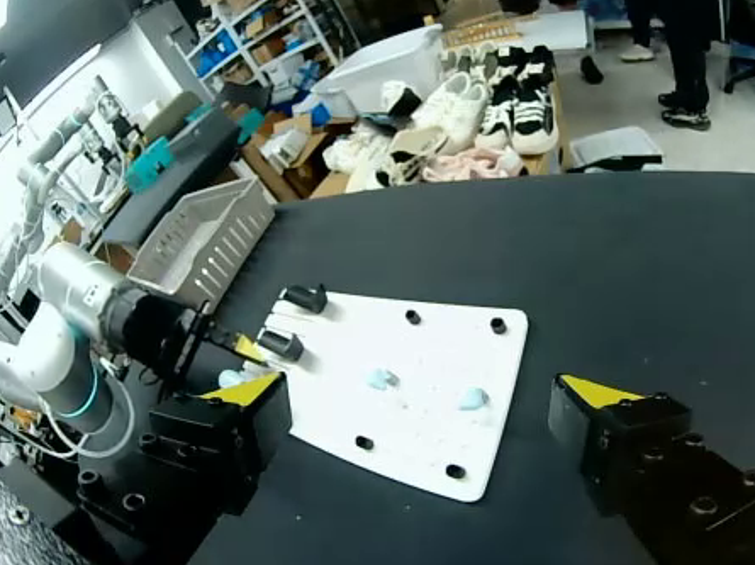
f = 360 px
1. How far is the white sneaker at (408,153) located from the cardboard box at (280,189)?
Just about 1001 mm.
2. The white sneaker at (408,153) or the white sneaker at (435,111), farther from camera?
It would be the white sneaker at (435,111).
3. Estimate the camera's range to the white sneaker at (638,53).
Looks like 1921 mm.
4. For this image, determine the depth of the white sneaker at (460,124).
Its depth is about 920 mm.
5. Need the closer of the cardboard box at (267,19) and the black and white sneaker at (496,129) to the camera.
The black and white sneaker, I think.
